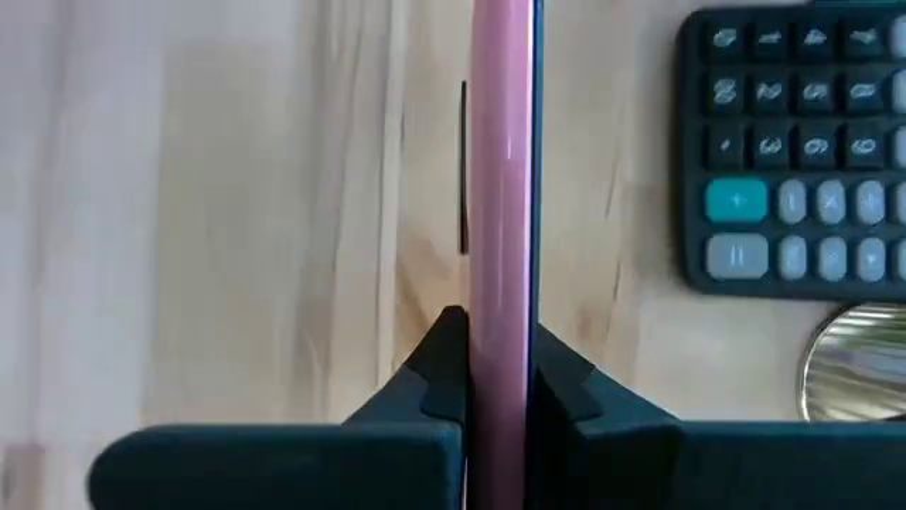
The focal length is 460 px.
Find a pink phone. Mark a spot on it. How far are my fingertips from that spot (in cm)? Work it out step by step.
Where the fingertips would meet: at (495, 334), depth ~ 10.9 cm
Pink phone: at (504, 82), depth ~ 6.8 cm
Ahead = object depth - fingertip depth = 6.8 - 10.9 = -4.1 cm
Right of the fingertips ~ -0.3 cm
Down from the fingertips ~ -4.4 cm
Straight-line distance = sqrt(ahead**2 + right**2 + down**2) = sqrt((-4.1)**2 + (-0.3)**2 + (-4.4)**2) = 6.0 cm
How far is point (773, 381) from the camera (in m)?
0.19
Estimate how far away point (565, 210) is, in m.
0.19
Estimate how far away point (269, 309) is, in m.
0.18
